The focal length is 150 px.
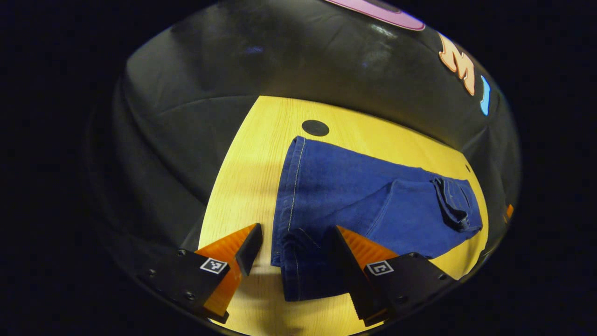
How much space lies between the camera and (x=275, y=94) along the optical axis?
0.32m

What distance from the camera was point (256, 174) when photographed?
0.612ft

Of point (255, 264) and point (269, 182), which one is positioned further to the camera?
point (269, 182)

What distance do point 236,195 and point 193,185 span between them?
466 millimetres

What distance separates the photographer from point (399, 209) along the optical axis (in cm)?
17.6

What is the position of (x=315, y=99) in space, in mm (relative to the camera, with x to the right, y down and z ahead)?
(43, -206, 337)

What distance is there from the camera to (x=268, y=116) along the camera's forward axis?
27.4cm

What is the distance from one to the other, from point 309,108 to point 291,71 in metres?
0.11

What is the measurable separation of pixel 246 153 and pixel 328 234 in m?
0.16

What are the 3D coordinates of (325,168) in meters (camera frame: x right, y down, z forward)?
(0.038, -0.004, 0.208)

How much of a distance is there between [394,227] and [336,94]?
1.124 feet

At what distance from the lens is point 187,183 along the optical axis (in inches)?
17.77

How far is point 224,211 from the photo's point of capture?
5.77 inches

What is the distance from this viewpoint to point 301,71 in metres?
0.26

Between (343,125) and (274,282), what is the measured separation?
33.1 cm

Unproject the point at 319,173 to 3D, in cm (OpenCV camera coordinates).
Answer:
(2.8, 0.4, 20.1)

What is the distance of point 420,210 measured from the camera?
0.18m

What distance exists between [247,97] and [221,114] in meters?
0.09

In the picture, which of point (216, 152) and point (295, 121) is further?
point (216, 152)

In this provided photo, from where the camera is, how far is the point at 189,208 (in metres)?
0.46

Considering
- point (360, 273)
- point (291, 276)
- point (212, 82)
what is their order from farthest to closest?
point (212, 82)
point (291, 276)
point (360, 273)

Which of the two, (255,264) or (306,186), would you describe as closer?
(255,264)

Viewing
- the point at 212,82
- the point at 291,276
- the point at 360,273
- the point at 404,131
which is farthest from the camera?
the point at 404,131
